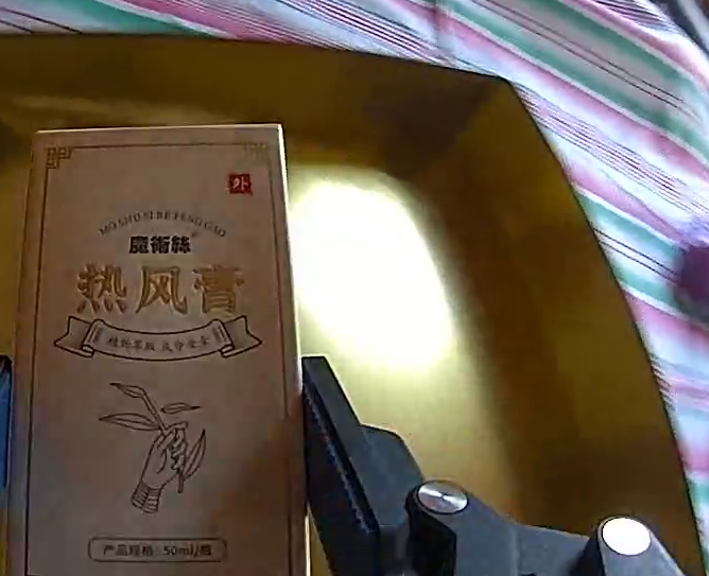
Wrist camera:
Input: How much is the distance from the gold-lined tray box @ (x=486, y=221) to the tan carton @ (x=157, y=369) (cm)?
Output: Roughly 24.4 centimeters in a straight line.
Input: Distance from camera: which is greater, the gold-lined tray box @ (x=486, y=221) or the surface at (x=254, y=491)?
Output: Farther: the gold-lined tray box @ (x=486, y=221)
Input: Camera-wise, the surface at (x=324, y=249) or the tan carton @ (x=157, y=369), which is closer?
Output: Closer: the tan carton @ (x=157, y=369)
Input: What distance is there between the surface at (x=254, y=491) and the surface at (x=542, y=521) (cm)?
Output: Around 20.4 centimeters, point to point.
Input: As seen in the photo, which lies farther from the camera: the surface at (x=42, y=571) or the surface at (x=688, y=282)?
Output: The surface at (x=688, y=282) is more distant.
Input: What depth would a depth sensor at the camera report for the surface at (x=542, y=521) (cm)?
Output: Estimated at 26.7 centimeters.
Input: How far is the surface at (x=675, y=208) from me, looking through this camera (cm)?
Output: The depth is 47.8 centimeters.
